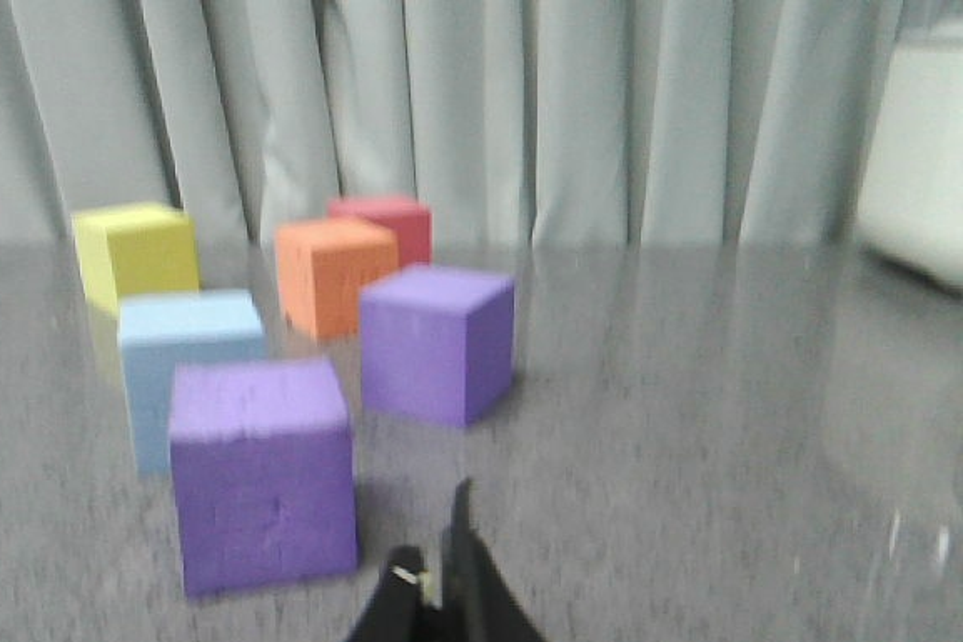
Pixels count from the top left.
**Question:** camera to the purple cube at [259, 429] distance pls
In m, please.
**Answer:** approximately 0.265 m

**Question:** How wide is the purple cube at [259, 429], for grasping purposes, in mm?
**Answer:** approximately 57 mm

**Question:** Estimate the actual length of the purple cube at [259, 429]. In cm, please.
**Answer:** approximately 8.3 cm

